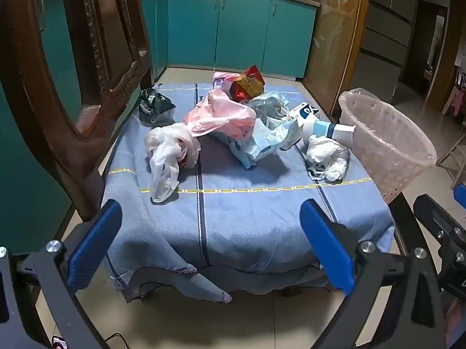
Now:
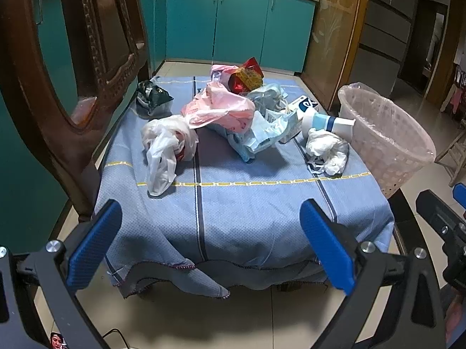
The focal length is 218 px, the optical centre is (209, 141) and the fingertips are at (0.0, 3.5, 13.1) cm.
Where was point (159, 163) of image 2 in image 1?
[162, 170]
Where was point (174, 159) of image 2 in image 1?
[177, 166]
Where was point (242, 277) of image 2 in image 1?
[244, 282]
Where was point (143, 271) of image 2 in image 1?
[146, 275]
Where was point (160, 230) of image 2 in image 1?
[163, 236]
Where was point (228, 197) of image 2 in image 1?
[230, 204]
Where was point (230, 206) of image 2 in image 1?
[232, 212]
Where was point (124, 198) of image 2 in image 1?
[127, 204]
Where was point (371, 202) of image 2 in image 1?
[372, 207]
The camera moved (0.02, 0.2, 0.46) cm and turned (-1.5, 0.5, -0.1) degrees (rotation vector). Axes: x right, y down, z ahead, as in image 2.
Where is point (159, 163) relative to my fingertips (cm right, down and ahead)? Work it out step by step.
Same point in image 1: (162, 170)
Lens distortion: small
Without the rotation = (162, 170) rotated by (1.5, -0.5, 0.1) degrees = (160, 164)
Shift in x = 160 − 159 = 1 px, too small to triangulate
Depth ≈ 23.9 cm
Right of the camera ≈ -5.7 cm
Down from the camera ≈ 2.5 cm
From the fingertips = (right, down, depth) − fingertips = (-5.7, 2.5, 23.9) − (0.0, 3.5, 13.1) = (-5.7, -1.0, 10.8) cm
Would the fingertips close on that exact spot? no
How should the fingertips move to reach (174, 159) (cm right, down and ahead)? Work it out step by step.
Same point in image 1: (177, 166)
Lens distortion: small
Without the rotation = (177, 166) rotated by (1.5, -0.5, 0.1) degrees = (175, 160)
Shift in x = 175 − 174 = 1 px, too small to triangulate
Depth ≈ 25.4 cm
Right of the camera = (x − centre x) × depth / focal length = (174 − 209) × 25.4 / 218 = -4.1 cm
Down from the camera = (y − centre y) × depth / focal length = (159 − 141) × 25.4 / 218 = 2.1 cm
From the fingertips = (right, down, depth) − fingertips = (-4.1, 2.1, 25.4) − (0.0, 3.5, 13.1) = (-4.1, -1.4, 12.3) cm
Would the fingertips close on that exact spot? no
